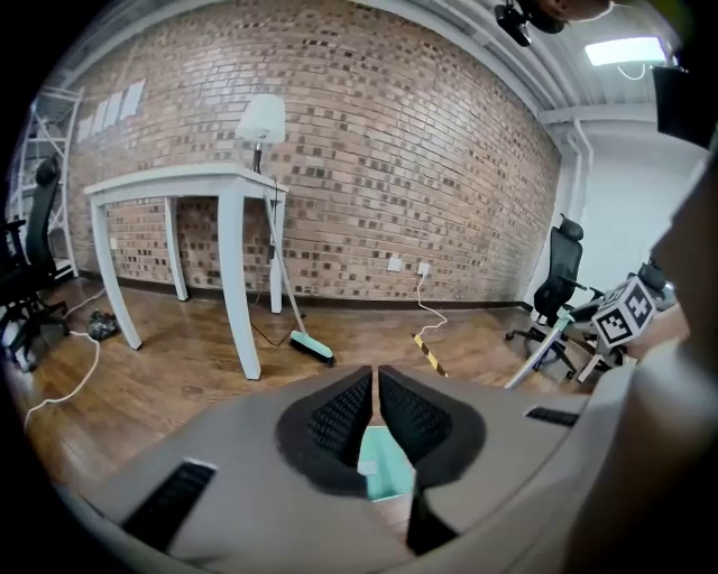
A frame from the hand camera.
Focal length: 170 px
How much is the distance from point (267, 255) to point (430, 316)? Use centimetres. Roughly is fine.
Around 124 centimetres, point to point.
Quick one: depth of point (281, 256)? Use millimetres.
Looks like 602 millimetres.
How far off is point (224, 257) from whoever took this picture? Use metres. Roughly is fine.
I'd estimate 0.37 metres.
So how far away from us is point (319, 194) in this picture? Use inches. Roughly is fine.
Maybe 34 inches.
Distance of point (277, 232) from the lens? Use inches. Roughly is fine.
Maybe 32 inches.
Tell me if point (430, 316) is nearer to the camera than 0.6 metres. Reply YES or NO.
NO
